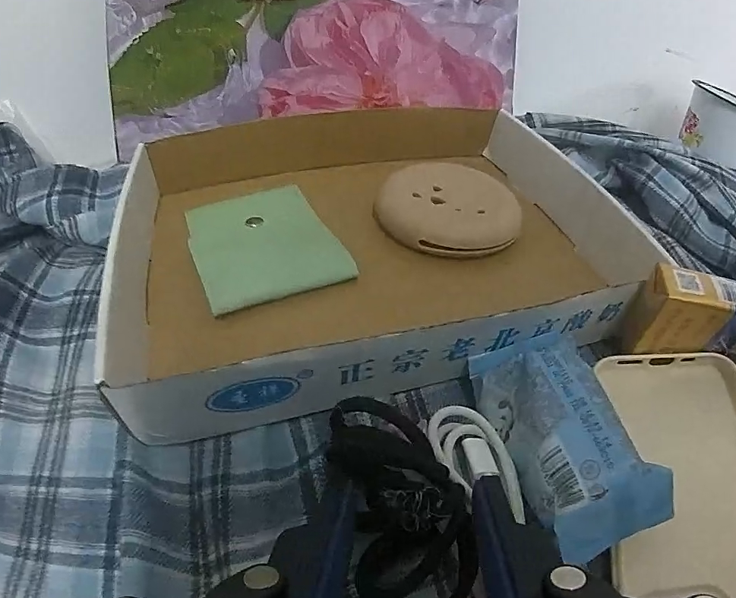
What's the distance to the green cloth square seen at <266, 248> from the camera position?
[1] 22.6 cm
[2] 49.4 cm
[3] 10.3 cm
[1]
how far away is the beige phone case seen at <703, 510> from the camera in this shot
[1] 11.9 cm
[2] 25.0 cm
[1]
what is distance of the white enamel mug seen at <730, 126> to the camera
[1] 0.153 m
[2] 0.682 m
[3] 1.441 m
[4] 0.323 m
[4]
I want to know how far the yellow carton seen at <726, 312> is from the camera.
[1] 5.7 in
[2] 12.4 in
[1]
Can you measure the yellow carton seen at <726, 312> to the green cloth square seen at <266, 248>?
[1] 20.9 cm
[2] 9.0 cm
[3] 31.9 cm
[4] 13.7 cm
[1]
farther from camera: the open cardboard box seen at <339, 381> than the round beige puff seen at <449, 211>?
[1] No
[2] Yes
[1]
